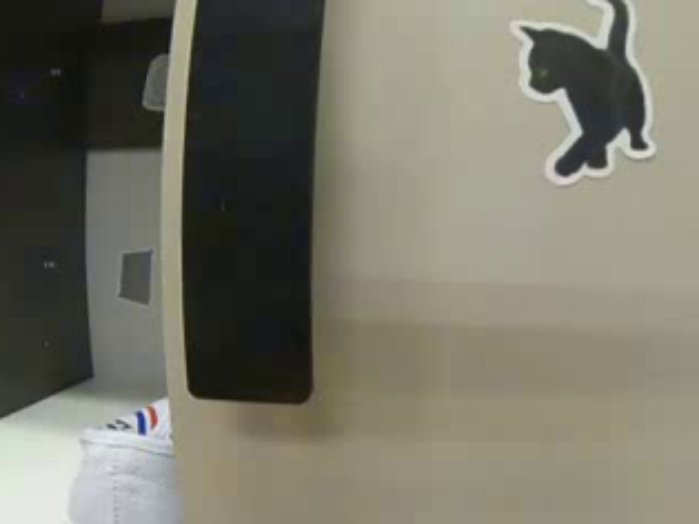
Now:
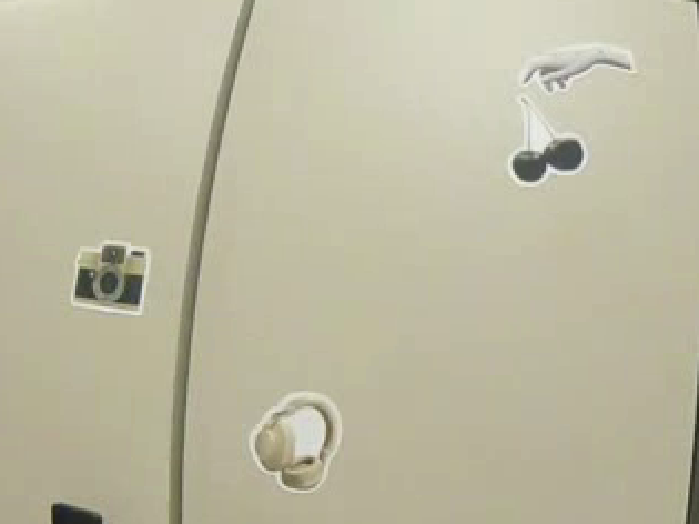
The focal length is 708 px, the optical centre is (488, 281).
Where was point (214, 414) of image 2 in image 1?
out of view
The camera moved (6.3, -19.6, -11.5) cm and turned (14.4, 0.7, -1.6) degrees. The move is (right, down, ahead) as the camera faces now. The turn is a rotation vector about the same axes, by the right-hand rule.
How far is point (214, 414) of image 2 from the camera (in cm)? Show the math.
Same point in image 1: out of view, so can't triangulate
Depth by eye ≈ 30.3 cm
